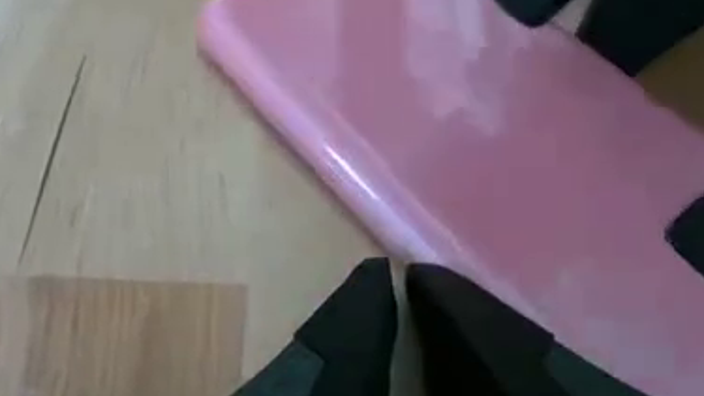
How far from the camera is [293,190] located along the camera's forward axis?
0.381 feet

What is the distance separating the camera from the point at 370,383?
6.7cm

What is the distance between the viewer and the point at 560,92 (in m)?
0.125

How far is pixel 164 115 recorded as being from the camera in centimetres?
12.2

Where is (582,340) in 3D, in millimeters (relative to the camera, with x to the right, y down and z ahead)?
(36, 22, 96)

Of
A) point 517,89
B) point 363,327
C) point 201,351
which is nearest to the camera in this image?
point 363,327

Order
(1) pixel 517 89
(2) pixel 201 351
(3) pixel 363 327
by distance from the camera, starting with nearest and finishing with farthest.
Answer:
(3) pixel 363 327
(2) pixel 201 351
(1) pixel 517 89

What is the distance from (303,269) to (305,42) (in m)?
0.048

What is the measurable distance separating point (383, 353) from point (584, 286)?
4.2 cm

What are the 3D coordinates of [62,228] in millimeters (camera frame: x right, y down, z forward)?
(-51, 5, 106)

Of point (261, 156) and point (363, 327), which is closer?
point (363, 327)

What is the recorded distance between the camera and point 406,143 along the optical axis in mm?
116

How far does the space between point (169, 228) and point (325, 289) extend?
3.0 centimetres

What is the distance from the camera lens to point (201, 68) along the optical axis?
5.08 inches

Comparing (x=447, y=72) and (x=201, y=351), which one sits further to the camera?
(x=447, y=72)

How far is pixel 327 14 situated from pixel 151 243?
6.1 centimetres

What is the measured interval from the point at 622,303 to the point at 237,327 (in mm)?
63

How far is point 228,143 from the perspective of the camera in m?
0.120

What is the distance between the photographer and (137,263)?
104 millimetres

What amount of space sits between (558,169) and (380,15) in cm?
5.0

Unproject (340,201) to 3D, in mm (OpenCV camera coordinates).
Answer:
(-2, 1, 116)

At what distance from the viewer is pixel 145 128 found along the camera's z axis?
0.119 meters

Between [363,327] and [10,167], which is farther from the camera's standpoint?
[10,167]
